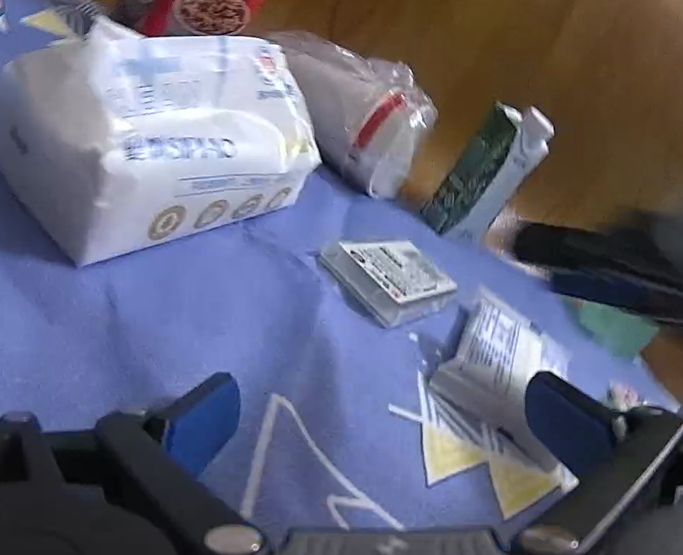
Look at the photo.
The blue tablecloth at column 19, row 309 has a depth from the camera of 14.0cm.
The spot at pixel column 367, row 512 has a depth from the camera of 15.5cm.
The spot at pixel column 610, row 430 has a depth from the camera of 9.2cm.
